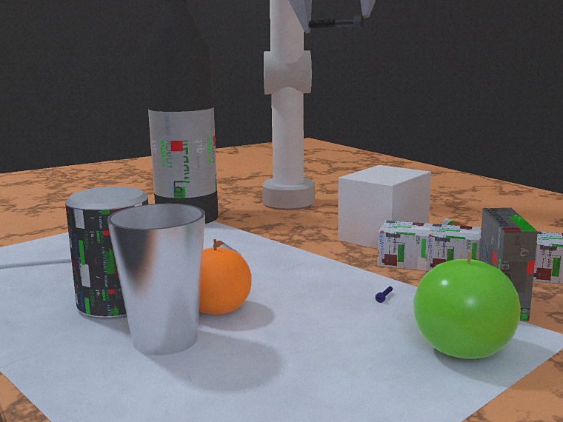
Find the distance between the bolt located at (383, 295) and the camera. about 24.3 inches
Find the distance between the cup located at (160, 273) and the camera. about 19.6 inches
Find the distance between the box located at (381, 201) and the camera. about 29.7 inches
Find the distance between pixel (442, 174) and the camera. about 46.1 inches
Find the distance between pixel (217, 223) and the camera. about 34.9 inches
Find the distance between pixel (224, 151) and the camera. about 56.6 inches
